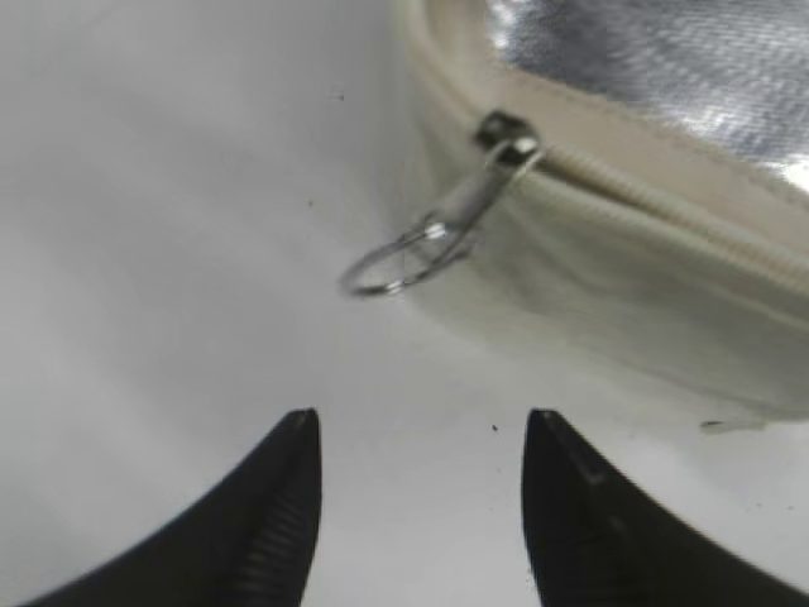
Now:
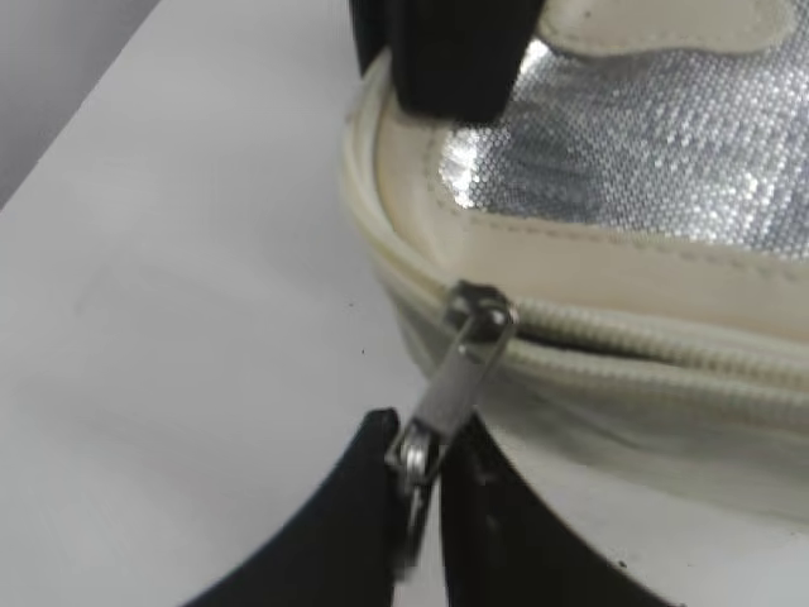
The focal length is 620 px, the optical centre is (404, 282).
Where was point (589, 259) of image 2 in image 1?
[601, 125]
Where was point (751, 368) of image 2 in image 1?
[713, 232]
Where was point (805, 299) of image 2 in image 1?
[760, 193]
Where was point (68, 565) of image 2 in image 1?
out of view
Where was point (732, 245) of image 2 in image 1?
[713, 143]
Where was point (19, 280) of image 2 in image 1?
out of view
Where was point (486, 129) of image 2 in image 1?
out of view
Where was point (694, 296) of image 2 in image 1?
[678, 172]
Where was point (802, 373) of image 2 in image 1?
[749, 242]
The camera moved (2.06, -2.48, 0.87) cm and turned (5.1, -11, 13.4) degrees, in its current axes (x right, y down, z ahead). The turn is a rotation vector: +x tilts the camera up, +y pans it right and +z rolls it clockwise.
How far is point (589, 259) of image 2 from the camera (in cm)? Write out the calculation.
In image 1: (601, 125)
Lens distortion: small
Corrected for the turn = (601, 125) rotated by (-5.1, 11, -13.4) degrees = (696, 115)
Disparity in y = 115 - 259 = -144 px
Pixels from centre = 115 - 282 = -167 px
Depth = (focal length · move down - pixels from centre · move ahead) / disparity = (620 · (-2.48) - (-167) · 0.87) / (-144) = (-1537.6 - (-145.29)) / (-144) = -1392.31 / (-144) = 9.7 cm
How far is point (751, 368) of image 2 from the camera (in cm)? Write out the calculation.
In image 1: (713, 232)
Lens distortion: small
Corrected for the turn = (713, 232) rotated by (-5.1, 11, -13.4) degrees = (858, 191)
Disparity in y = 191 - 368 = -177 px
Pixels from centre = 191 - 282 = -91 px
Depth = (focal length · move down - pixels from centre · move ahead) / disparity = (620 · (-2.48) - (-91) · 0.87) / (-177) = (-1537.6 - (-79.17)) / (-177) = -1458.43 / (-177) = 8.2 cm
